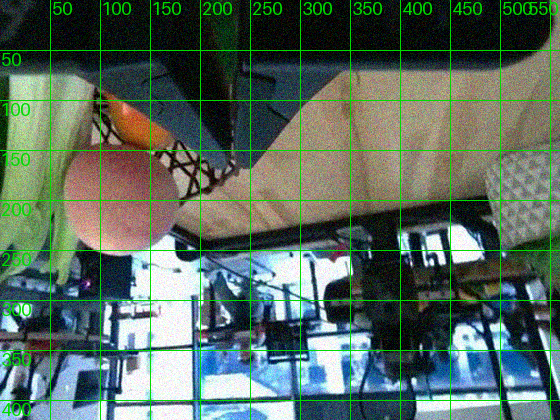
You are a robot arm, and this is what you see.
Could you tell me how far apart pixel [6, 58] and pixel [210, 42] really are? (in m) About 0.054 meters
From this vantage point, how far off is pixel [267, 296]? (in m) About 4.418 meters
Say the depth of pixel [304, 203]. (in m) About 0.681 meters
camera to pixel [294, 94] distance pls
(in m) About 0.065 meters
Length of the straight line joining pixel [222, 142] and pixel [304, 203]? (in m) About 0.596 meters
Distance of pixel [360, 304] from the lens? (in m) About 0.555 meters
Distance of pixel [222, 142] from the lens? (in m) About 0.088 meters
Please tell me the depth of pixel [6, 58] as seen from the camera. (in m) About 0.033 meters
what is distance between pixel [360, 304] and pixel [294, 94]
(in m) About 0.528 meters
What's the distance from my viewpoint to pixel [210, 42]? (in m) About 0.081 meters
